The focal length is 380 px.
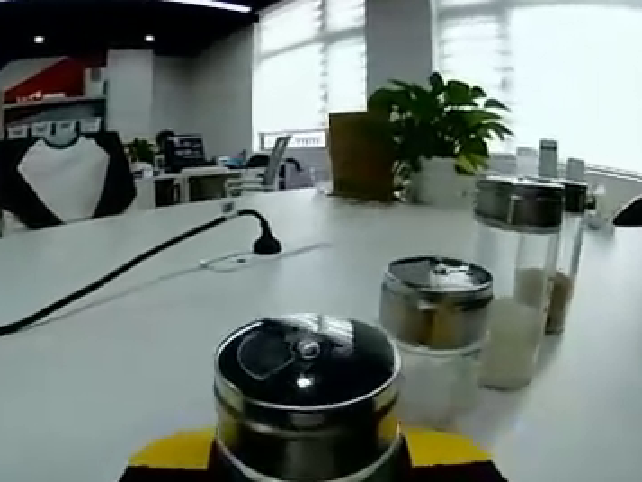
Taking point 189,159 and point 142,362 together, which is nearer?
point 142,362

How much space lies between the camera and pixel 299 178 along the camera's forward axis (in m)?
3.717

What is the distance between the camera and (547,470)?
0.420 ft

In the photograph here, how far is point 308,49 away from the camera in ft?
11.538

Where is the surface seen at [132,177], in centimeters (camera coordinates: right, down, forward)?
(-60.8, -21.5, 110.6)

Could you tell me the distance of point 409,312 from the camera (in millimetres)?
126

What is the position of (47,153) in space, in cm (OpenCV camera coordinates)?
(-80.1, -27.3, 88.2)

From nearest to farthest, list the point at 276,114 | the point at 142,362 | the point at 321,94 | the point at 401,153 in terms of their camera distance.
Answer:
the point at 142,362, the point at 401,153, the point at 321,94, the point at 276,114

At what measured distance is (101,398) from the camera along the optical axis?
0.592ft

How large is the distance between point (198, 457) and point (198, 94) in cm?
576.6

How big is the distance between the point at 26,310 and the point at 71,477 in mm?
251

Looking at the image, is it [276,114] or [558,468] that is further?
[276,114]

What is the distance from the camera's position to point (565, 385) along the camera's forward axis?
7.54 inches

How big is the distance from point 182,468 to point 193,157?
3.374m

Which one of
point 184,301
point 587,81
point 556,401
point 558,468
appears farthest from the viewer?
point 587,81

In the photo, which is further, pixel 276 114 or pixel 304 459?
pixel 276 114

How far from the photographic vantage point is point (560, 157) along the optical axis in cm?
206.6

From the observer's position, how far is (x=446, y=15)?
2.406 metres

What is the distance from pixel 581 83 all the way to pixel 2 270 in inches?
109.74

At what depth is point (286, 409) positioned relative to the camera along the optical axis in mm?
66

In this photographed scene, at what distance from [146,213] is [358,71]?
278.4 centimetres

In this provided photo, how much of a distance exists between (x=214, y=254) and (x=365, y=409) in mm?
437

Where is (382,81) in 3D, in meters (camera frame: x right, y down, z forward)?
(0.507, -1.322, 2.913)
